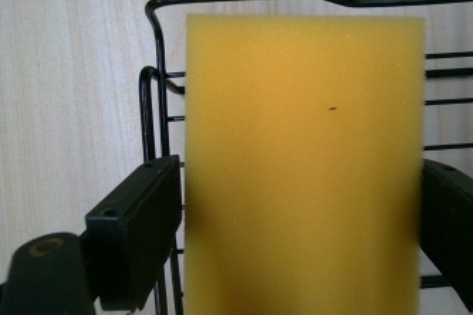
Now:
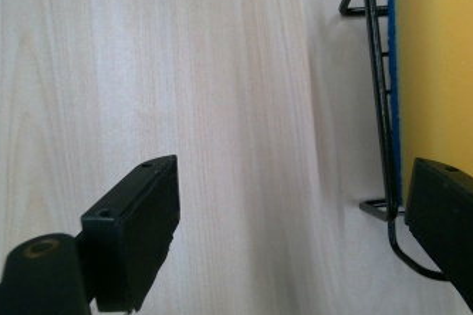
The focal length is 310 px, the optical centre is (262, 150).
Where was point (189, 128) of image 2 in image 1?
[19, 213]
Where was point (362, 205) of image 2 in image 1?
hidden
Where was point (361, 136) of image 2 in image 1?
hidden
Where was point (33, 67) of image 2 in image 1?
out of view
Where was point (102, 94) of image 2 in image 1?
out of view
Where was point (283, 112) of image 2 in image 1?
hidden
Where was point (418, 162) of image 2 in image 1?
on the gripper
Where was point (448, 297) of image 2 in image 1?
out of view
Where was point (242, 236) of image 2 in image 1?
out of view
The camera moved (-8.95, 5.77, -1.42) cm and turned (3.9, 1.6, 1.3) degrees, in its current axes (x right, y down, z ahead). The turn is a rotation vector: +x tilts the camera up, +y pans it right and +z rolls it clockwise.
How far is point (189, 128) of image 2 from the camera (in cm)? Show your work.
Same point in image 1: (19, 213)
Lens distortion: small
Corrected for the turn = (19, 213) rotated by (-3.9, -1.6, -1.3) degrees = (2, 243)
Shift in x = 2 − 189 = -187 px
Pixels from centre = 2 − 262 = -260 px
Depth = (focal length × move right − pixels from centre × move ahead) ÷ shift = (310 × (-8.95) − (-260) × (-1.42)) ÷ (-187) = (-2774.5 − 369.2) ÷ (-187) = -3143.7 ÷ (-187) = 16.8 cm
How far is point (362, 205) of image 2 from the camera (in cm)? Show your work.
Same point in image 1: hidden, so can't triangulate
Depth by eye ≈ 16.2 cm
